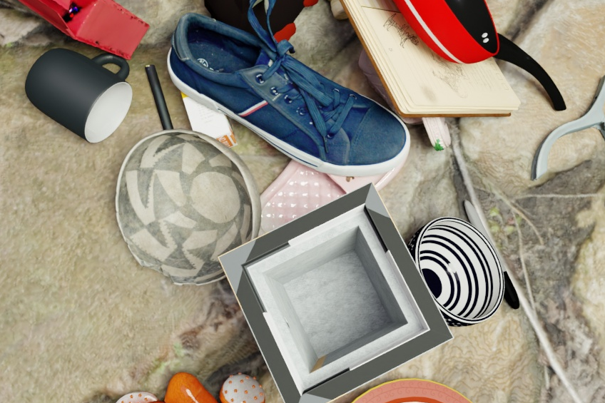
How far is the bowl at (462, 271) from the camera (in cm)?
73.3
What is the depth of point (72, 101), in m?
0.76
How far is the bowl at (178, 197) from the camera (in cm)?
74.7
